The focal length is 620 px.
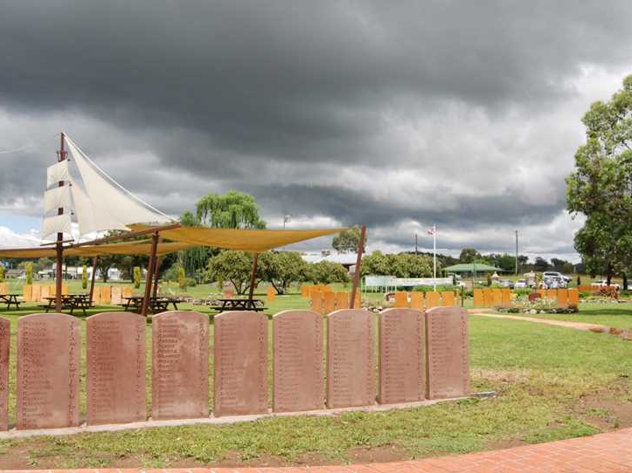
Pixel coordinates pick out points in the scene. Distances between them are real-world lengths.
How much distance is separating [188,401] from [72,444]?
1.25m

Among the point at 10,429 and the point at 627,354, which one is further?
the point at 627,354

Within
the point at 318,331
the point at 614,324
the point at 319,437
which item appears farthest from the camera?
the point at 614,324

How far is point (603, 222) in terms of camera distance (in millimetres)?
24942

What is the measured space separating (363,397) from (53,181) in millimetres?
15102

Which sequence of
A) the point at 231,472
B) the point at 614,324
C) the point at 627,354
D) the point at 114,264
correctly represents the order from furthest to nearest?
the point at 114,264
the point at 614,324
the point at 627,354
the point at 231,472

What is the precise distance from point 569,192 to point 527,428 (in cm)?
2177

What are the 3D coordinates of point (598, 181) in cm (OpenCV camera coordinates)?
(1155, -223, 2512)

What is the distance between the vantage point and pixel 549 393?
25.9 feet

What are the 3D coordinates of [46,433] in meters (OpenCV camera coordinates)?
(-2.55, 1.87, 5.85)

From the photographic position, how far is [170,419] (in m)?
6.31

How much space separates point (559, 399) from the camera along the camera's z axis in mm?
7547

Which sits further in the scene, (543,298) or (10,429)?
(543,298)

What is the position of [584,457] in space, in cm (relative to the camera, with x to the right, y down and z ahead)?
(223, 184, 511)

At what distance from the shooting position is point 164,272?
75.6 meters

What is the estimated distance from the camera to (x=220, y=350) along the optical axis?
643 centimetres

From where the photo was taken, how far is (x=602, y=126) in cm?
2630

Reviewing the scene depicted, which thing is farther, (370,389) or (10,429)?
(370,389)

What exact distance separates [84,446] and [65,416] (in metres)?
0.74

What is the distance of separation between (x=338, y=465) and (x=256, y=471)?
0.66 m

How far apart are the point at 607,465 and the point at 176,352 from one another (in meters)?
4.09

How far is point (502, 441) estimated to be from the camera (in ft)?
18.5

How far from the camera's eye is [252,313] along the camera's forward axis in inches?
260
